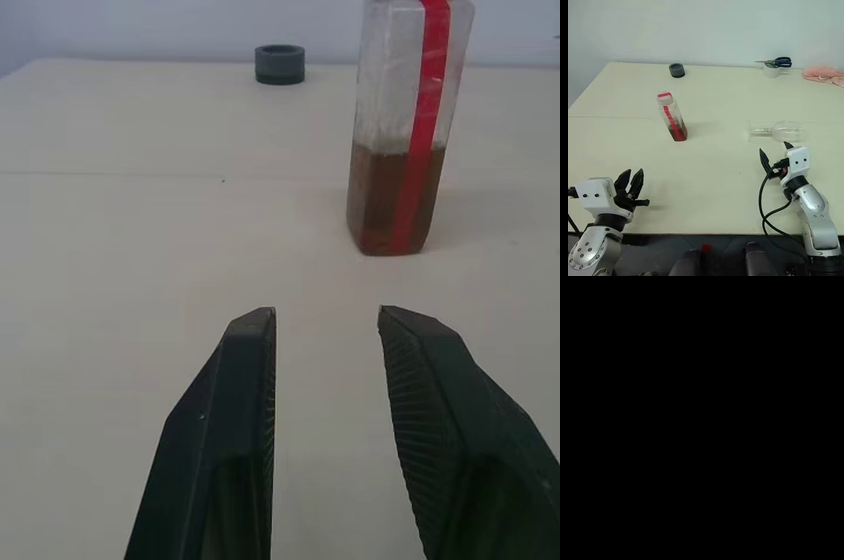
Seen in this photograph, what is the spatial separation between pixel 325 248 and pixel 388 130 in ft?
0.26

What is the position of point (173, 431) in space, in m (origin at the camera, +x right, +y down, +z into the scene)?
(-0.015, 0.022, 0.066)

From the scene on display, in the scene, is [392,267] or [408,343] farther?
[392,267]

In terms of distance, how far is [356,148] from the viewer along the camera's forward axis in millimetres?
252

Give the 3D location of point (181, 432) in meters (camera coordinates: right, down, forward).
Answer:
(-0.014, 0.022, 0.066)

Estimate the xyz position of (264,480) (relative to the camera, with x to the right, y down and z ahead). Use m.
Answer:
(-0.002, 0.028, 0.064)

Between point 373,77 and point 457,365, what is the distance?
0.18 metres

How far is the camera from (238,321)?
8.8 cm

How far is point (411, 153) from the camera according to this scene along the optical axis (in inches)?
9.02

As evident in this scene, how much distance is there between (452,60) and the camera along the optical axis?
204mm

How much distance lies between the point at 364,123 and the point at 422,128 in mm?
30

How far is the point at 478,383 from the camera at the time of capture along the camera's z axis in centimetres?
6.7

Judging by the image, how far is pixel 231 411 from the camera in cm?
6.6

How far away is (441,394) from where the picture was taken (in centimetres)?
6.6

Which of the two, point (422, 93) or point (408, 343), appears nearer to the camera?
point (408, 343)

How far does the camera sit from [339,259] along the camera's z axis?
266mm

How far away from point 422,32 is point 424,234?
0.10m

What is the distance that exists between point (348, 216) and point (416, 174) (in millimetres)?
57

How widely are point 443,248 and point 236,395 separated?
0.23m

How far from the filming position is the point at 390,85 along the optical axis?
21.1 cm
